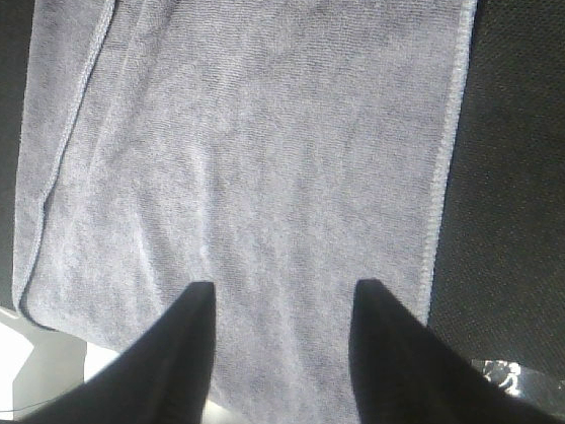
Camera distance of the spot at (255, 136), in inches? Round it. roughly 10 inches
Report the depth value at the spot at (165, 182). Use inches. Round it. roughly 12 inches
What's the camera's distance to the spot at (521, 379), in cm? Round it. roughly 24 centimetres
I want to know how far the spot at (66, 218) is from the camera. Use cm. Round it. roughly 35 centimetres
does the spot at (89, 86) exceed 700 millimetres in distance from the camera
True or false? false
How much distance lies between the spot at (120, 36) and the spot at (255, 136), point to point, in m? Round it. roughly 0.10 metres
